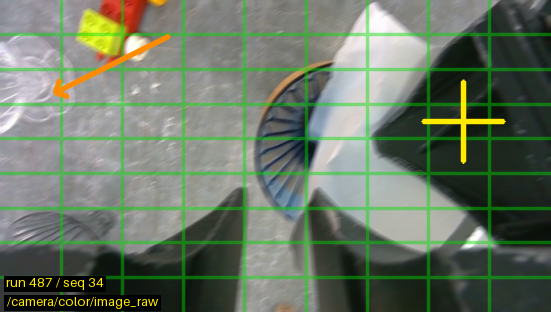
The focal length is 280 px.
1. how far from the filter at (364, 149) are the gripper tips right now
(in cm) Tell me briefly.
approx 5.3 centimetres
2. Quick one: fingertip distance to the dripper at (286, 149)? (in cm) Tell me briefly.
It's 3.5 centimetres.
